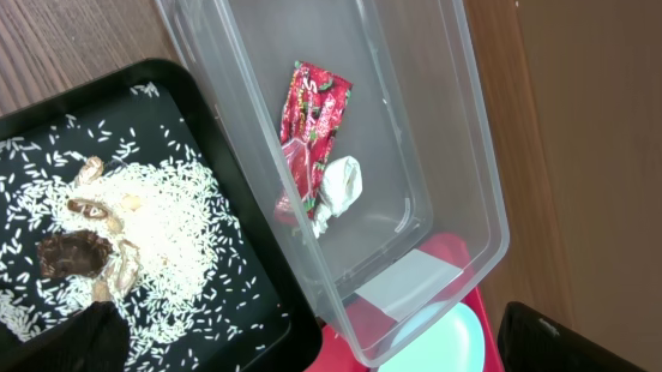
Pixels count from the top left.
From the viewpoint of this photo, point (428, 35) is thirty-three centimetres away.
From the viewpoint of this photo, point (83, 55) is twenty-five centimetres away.
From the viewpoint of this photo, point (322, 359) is thirty-eight centimetres away.
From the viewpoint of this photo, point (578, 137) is fifty-two centimetres away.
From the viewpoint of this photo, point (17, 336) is twenty-four centimetres away.
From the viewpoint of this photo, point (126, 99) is twenty-seven centimetres away.
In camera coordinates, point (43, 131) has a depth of twenty-four centimetres.
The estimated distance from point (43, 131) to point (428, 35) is twenty-nine centimetres.
